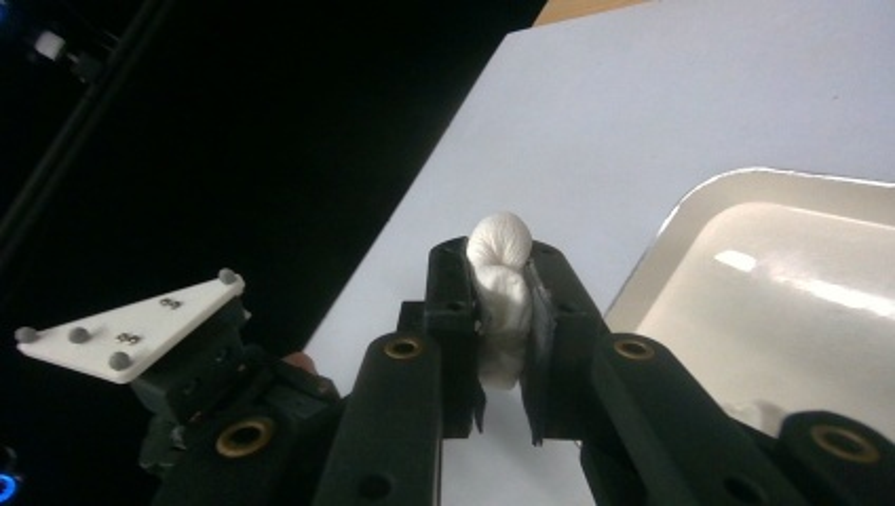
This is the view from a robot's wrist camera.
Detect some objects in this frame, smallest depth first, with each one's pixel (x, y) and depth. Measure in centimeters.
1. white triangular marker plate: [146, 329], 16.0 cm
2. white tray: [773, 287], 19.1 cm

